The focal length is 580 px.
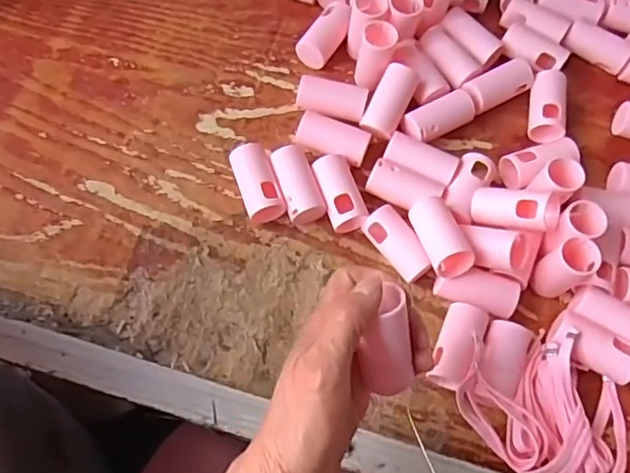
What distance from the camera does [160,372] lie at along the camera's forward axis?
0.416 m

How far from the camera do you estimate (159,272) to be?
0.465 meters

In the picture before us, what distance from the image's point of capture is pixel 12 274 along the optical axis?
0.458 meters

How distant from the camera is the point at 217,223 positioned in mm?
485

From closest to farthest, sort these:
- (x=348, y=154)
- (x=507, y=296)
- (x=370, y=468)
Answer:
(x=370, y=468), (x=507, y=296), (x=348, y=154)

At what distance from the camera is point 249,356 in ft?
1.463

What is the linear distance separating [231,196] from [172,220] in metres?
0.054

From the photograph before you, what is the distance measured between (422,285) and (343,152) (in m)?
0.131

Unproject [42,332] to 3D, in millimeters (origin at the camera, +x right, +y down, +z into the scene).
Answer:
(-202, 71, 426)

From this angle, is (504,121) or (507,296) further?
(504,121)

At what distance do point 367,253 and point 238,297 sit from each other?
112 millimetres

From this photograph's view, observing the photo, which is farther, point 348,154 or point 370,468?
point 348,154

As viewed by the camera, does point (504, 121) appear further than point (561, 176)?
Yes

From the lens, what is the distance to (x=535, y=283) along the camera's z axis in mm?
473

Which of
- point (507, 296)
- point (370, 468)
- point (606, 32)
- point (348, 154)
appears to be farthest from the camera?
point (606, 32)

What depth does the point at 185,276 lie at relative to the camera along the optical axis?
46.6 centimetres

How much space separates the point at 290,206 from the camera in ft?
1.540

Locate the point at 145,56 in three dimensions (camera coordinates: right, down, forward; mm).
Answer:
(-161, -171, 547)

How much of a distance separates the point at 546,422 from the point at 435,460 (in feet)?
0.296

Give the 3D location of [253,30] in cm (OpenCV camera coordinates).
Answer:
(-6.0, -20.3, 56.7)

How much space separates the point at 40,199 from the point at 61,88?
0.374ft

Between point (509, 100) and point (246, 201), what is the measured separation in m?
0.272

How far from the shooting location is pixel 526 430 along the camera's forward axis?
1.320 feet
